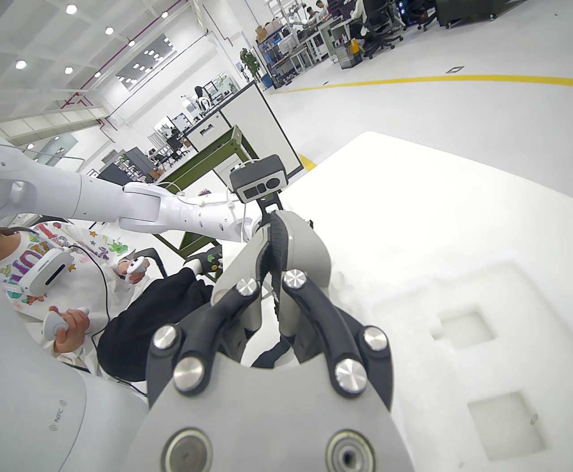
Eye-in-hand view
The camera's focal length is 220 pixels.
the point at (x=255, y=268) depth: 10cm.
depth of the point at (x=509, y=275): 22cm.
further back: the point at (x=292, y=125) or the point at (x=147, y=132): The point at (x=147, y=132).
